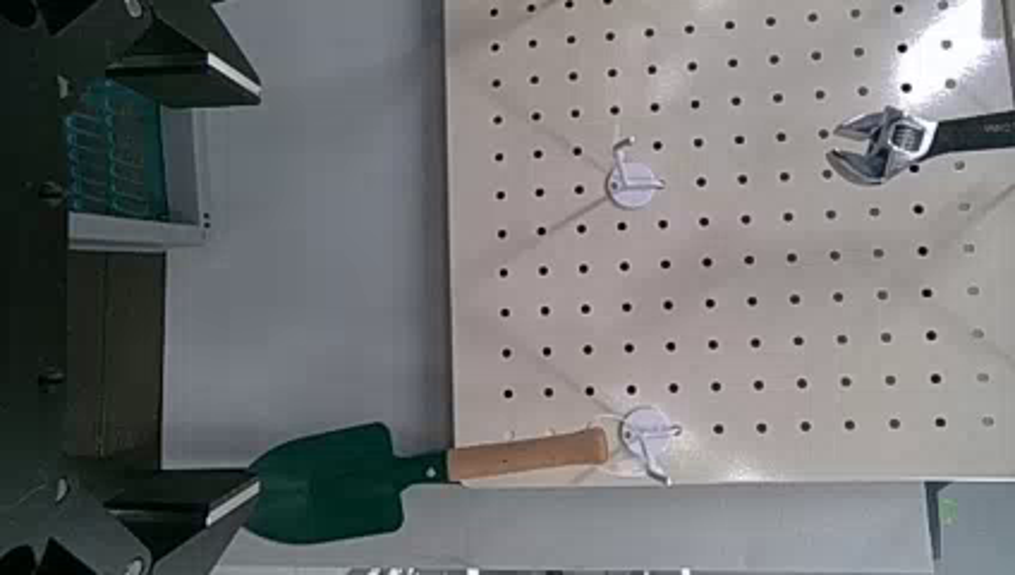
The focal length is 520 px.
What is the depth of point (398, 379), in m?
0.411
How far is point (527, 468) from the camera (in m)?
0.288
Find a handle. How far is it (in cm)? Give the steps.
Pixel: (508, 458)
Edges: (449, 463), (606, 444)
Span in pixels = sqrt((606 - 449)^2 + (463 - 444)^2) = 158 px
Actual span: about 8.7 cm
Distance from the camera = focal length * actual span / span in pixels = 520 * 8.7 / 158 = 28.6 cm
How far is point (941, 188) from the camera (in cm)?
35.2
